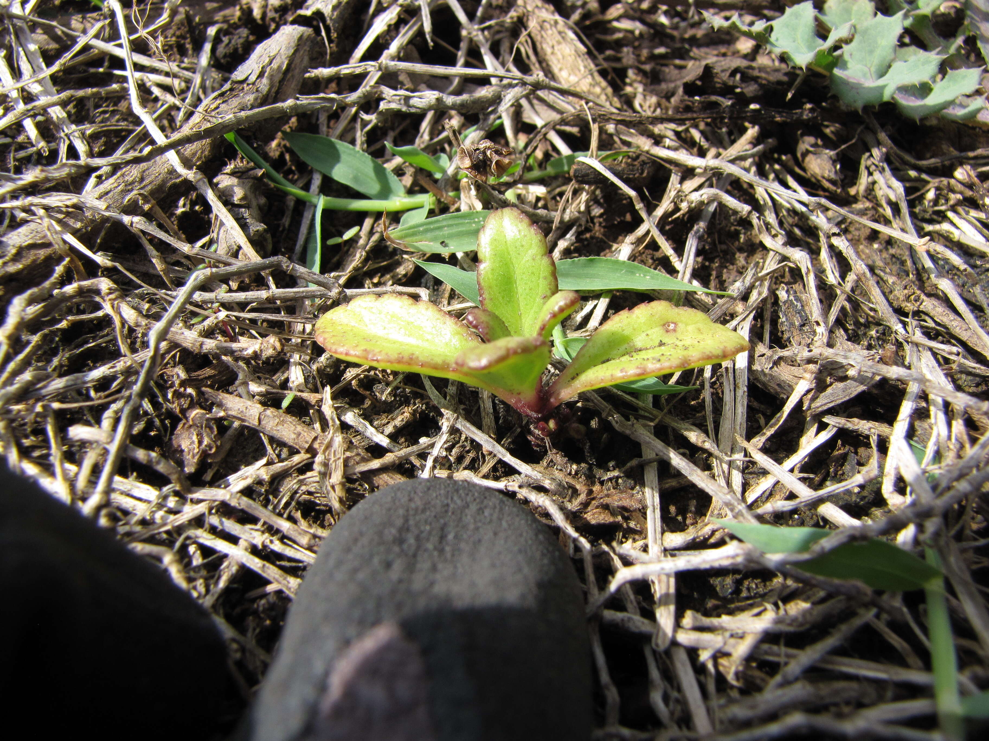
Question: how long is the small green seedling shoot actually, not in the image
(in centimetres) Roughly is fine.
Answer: 3 centimetres.

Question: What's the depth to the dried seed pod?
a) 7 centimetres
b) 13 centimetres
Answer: a

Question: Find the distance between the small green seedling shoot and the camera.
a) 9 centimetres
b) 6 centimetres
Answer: b

